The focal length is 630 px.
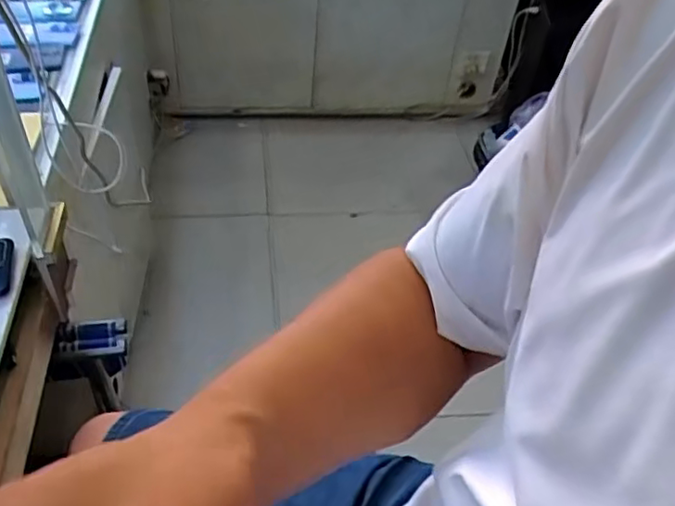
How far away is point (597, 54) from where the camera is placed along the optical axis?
0.263 meters

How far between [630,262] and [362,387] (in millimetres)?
158

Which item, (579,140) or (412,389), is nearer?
(579,140)

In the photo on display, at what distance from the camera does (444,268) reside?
1.221 ft

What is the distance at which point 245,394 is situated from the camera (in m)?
0.261

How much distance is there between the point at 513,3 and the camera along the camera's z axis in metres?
1.748

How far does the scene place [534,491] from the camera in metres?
0.249

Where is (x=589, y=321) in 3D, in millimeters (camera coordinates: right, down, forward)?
(89, 24, 236)

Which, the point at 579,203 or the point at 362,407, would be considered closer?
the point at 579,203

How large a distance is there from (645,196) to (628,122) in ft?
0.111

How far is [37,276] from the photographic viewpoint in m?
0.639

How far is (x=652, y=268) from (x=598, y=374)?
4.1 cm

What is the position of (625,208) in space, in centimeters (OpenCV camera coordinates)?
(10.2, -1.6, 23.7)

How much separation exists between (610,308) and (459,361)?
176 mm

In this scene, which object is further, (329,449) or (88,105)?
(88,105)

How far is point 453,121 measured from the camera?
1.901 m

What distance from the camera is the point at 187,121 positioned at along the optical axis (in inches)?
66.89

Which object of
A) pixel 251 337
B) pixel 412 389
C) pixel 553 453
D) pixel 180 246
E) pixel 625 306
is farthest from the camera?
pixel 251 337

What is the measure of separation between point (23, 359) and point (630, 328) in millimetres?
581

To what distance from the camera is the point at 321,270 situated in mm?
1805

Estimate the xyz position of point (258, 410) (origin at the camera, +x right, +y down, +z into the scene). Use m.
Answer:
(-0.033, 0.064, 0.256)

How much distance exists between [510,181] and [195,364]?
1.565 m

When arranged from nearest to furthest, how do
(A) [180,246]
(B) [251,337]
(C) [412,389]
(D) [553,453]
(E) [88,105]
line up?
(D) [553,453], (C) [412,389], (E) [88,105], (A) [180,246], (B) [251,337]
